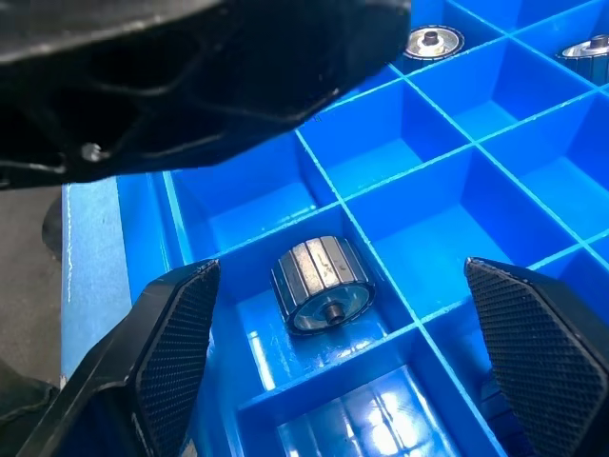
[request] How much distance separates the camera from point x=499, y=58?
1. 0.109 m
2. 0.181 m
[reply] 2
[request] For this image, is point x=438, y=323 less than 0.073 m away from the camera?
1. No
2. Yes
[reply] 1
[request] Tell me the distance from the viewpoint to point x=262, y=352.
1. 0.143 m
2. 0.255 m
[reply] 1
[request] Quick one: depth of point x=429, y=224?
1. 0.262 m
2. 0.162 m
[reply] 2
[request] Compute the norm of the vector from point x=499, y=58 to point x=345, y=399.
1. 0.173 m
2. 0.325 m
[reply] 1
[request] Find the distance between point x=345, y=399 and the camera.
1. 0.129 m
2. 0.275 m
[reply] 1
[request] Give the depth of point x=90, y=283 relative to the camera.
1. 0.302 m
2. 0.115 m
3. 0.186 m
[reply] 3
